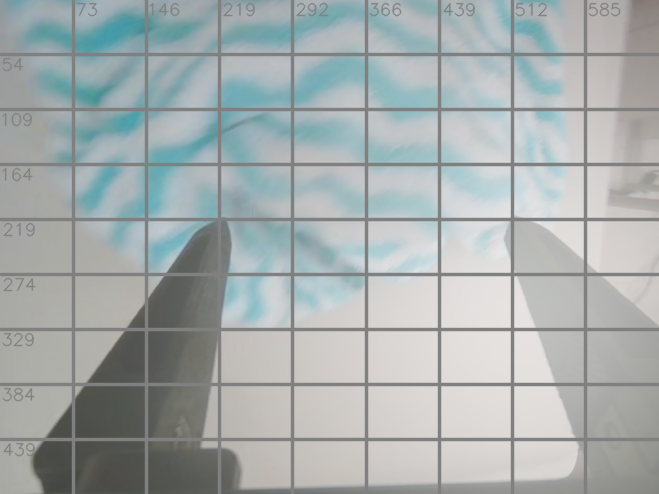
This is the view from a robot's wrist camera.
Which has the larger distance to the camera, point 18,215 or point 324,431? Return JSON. {"value": "point 324,431"}
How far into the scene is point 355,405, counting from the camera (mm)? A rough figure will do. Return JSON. {"value_mm": 258}
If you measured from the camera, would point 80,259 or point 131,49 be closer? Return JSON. {"value": "point 131,49"}
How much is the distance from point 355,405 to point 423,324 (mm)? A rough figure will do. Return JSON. {"value_mm": 61}
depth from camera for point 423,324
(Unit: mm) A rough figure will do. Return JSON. {"value_mm": 256}
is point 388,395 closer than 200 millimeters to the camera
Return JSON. {"value": false}
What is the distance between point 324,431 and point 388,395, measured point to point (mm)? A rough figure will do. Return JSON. {"value_mm": 43}
